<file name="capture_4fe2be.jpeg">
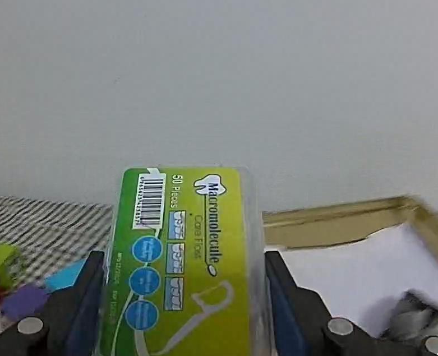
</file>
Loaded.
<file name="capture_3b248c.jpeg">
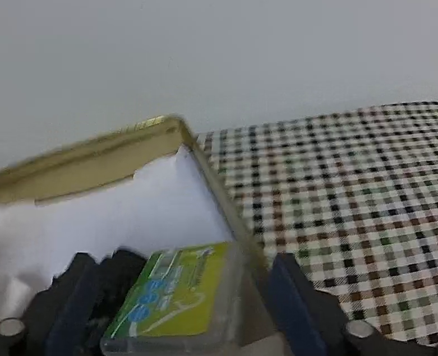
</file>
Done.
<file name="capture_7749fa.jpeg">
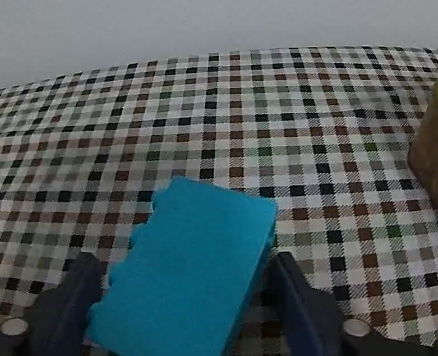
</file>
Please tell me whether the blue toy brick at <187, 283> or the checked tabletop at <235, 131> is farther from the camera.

checked tabletop

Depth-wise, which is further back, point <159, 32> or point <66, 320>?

point <159, 32>

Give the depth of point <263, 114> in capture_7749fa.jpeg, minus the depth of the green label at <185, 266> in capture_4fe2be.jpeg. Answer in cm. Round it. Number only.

9

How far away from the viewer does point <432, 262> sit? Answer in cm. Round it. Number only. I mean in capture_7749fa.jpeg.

13

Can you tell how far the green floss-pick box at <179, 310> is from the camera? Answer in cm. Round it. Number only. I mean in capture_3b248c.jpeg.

13

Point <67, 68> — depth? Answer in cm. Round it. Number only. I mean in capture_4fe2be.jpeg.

38

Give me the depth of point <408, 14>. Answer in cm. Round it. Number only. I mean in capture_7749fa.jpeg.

21

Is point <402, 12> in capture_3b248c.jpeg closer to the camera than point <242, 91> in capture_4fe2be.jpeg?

yep

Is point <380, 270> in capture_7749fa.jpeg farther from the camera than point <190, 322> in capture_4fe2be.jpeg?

yep

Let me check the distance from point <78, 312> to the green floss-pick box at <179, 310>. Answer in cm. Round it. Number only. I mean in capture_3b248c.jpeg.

5

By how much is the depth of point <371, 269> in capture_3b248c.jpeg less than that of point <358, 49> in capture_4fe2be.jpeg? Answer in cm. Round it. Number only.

13

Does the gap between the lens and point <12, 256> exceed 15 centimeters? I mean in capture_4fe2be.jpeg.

yep

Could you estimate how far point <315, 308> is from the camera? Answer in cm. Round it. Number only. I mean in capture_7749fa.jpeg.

9

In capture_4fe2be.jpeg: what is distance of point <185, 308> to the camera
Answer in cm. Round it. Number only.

10

